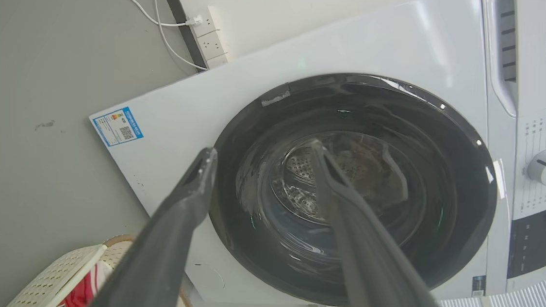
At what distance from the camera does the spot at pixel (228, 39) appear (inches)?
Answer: approx. 39.5in
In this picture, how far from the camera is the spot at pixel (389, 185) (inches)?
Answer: approx. 18.2in
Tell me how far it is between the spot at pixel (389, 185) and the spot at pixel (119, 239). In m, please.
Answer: approx. 0.493m
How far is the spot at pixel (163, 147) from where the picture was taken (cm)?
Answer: approx. 49.7cm
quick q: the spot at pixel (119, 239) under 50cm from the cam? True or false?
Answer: true
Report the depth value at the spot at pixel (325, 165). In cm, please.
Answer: approx. 9.1cm
